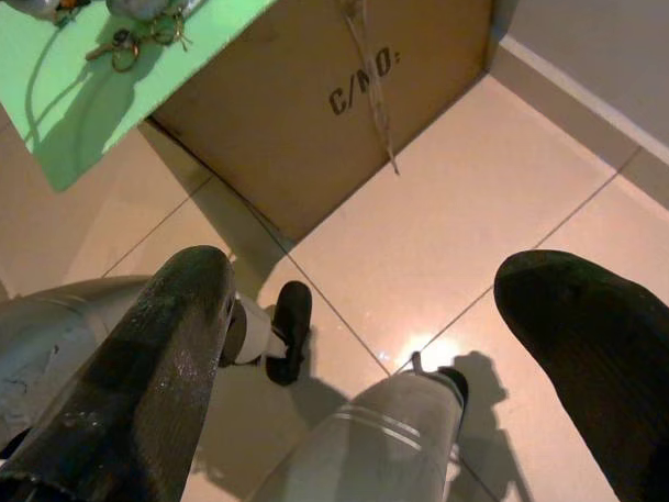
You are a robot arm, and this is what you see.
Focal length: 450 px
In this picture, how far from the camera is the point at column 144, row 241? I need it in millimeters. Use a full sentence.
From the lens, the point at column 144, row 241 is about 878 millimeters away.
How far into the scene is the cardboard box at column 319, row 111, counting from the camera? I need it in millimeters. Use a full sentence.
From where the picture was taken, the cardboard box at column 319, row 111 is about 548 millimeters away.
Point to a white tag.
I can't see the white tag here.
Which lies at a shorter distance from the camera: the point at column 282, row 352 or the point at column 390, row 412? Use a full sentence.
Checking the point at column 282, row 352 against the point at column 390, row 412, the one with less depth is the point at column 390, row 412.
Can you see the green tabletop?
Yes.
